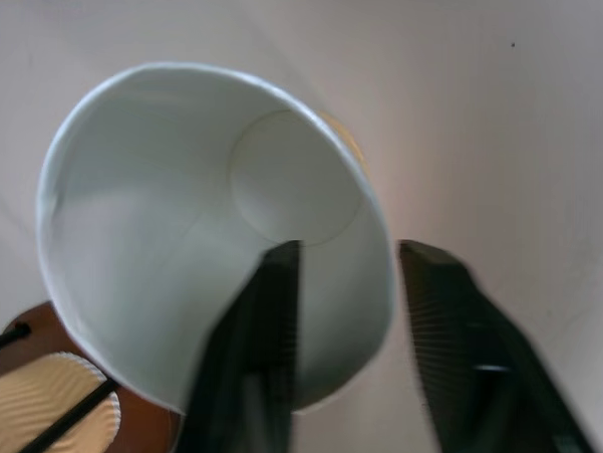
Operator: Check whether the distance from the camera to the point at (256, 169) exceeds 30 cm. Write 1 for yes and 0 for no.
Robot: 0
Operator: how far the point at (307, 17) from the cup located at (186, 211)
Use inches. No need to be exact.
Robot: About 3 in.
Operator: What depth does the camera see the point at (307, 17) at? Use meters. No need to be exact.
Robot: Its depth is about 0.14 m.
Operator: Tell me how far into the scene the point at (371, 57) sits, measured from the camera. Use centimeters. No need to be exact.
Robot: 14 cm.
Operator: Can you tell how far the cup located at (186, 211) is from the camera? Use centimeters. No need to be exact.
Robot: Roughly 14 cm from the viewpoint.
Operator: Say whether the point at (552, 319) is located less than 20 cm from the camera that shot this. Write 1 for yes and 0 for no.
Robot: 1
